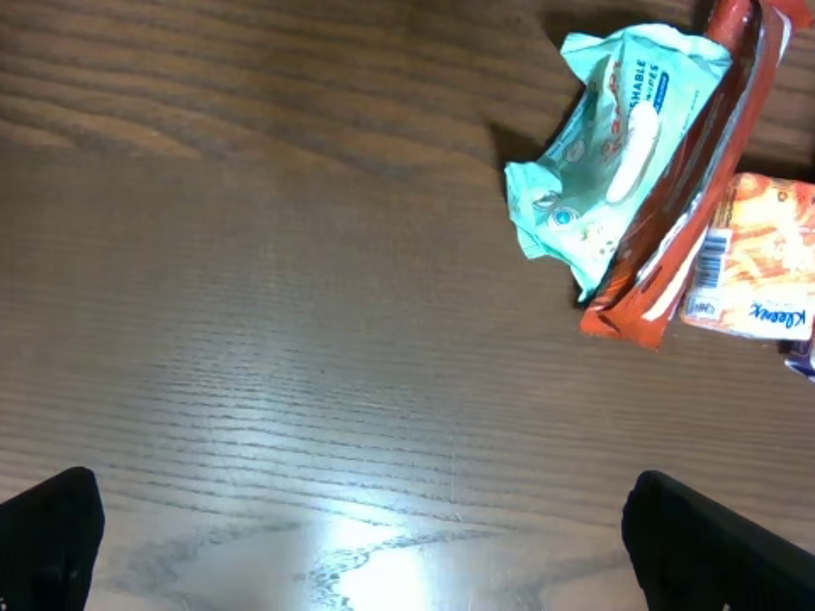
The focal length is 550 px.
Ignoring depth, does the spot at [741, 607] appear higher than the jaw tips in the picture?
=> No
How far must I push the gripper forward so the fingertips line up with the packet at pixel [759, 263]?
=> About 16.5 cm
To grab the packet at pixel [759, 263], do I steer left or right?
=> Right
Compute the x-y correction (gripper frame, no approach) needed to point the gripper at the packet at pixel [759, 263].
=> Right by 18.5 cm, then down by 2.1 cm
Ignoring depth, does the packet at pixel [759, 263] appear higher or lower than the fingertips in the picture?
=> Higher
